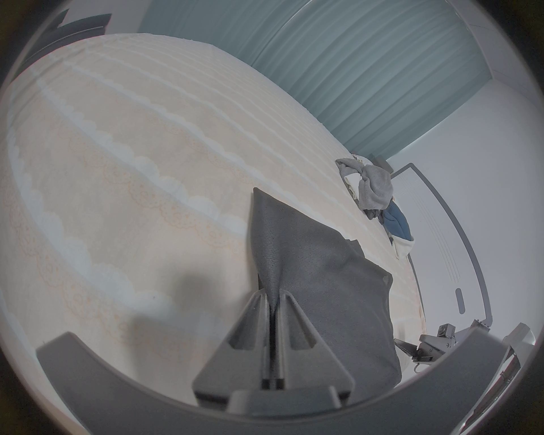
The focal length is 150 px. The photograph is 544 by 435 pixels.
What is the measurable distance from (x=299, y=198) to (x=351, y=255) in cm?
10.5

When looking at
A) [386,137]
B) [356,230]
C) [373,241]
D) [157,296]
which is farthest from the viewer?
[386,137]

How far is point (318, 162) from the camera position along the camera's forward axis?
34.4 centimetres

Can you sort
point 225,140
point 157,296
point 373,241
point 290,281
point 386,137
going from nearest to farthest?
1. point 157,296
2. point 290,281
3. point 225,140
4. point 373,241
5. point 386,137

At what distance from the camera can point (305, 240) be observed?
139 mm

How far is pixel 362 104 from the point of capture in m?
1.019

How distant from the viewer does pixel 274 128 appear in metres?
0.279

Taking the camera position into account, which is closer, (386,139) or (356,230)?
(356,230)

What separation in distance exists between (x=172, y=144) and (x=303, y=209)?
0.169 meters

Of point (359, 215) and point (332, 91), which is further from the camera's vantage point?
point (332, 91)

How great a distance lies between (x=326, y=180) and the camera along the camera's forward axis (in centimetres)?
31.5

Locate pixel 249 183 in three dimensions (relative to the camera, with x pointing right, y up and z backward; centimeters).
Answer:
(-2.3, 3.6, -15.4)

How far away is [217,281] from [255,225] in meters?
0.056

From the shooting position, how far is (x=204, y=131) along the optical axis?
149 millimetres

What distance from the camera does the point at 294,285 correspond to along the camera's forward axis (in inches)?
4.53

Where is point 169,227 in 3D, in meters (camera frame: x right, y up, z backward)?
(-0.068, -0.006, -0.086)

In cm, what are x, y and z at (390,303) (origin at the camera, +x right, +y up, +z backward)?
(30.0, -21.5, -27.0)

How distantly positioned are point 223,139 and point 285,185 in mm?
99

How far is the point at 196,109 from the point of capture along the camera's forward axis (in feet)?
0.518

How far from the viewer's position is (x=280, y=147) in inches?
9.81

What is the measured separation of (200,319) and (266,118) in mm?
350

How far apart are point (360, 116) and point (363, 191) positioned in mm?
1318

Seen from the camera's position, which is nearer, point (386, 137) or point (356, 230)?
point (356, 230)
